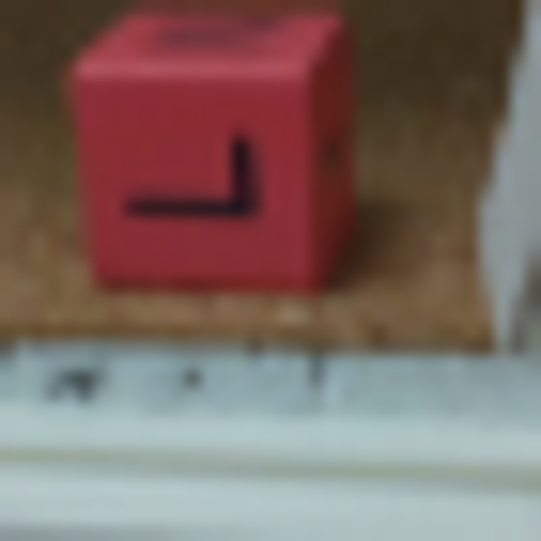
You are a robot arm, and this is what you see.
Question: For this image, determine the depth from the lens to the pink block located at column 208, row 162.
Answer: Approx. 236 mm

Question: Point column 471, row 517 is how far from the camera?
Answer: Approx. 207 mm

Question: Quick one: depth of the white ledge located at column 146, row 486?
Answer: Approx. 216 mm

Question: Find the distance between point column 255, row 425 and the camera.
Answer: Approx. 233 mm

